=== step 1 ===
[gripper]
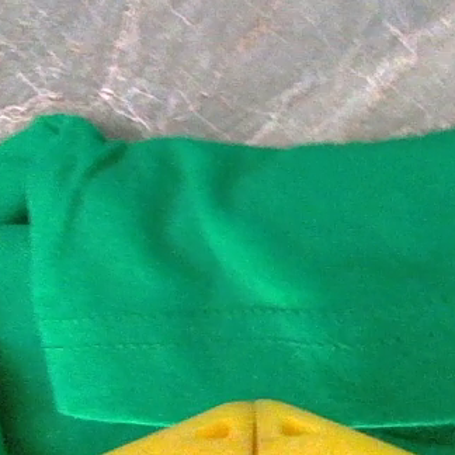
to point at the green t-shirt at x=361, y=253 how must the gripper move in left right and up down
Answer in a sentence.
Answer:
Move the gripper 0.021 m to the right and 0.020 m up.
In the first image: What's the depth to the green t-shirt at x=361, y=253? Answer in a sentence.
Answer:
Its depth is about 0.107 m.
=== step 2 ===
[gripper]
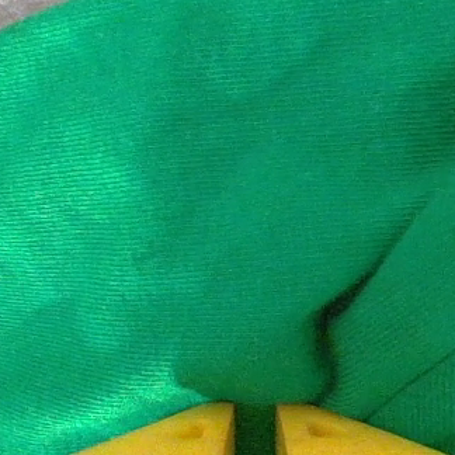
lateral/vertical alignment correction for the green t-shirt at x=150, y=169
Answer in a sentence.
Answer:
Shift 0.017 m to the left and 0.041 m up.
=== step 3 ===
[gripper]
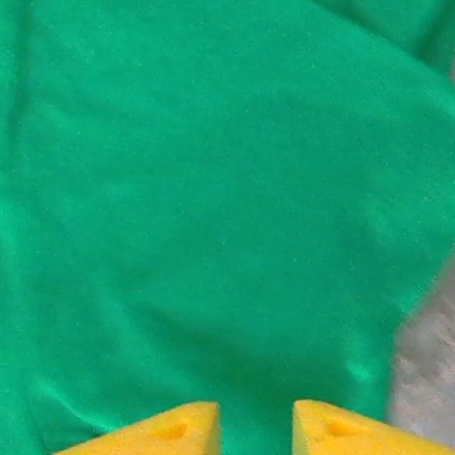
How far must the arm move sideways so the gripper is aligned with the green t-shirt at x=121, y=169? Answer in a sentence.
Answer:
It's 0.045 m to the left.
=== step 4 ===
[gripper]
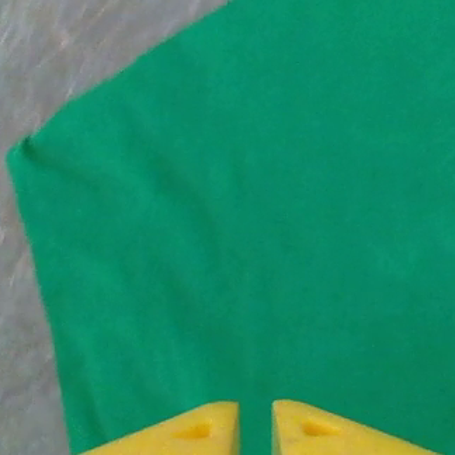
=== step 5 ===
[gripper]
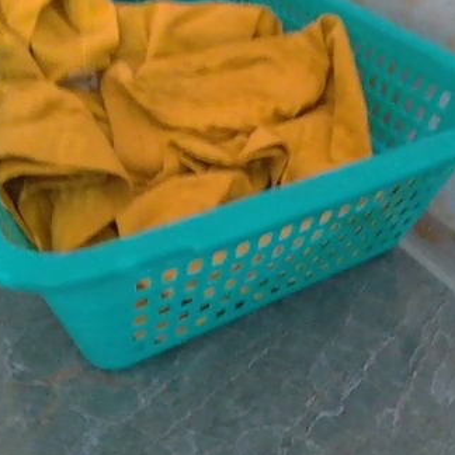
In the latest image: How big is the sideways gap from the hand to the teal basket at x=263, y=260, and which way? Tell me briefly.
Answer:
Roughly 0.003 m to the right.
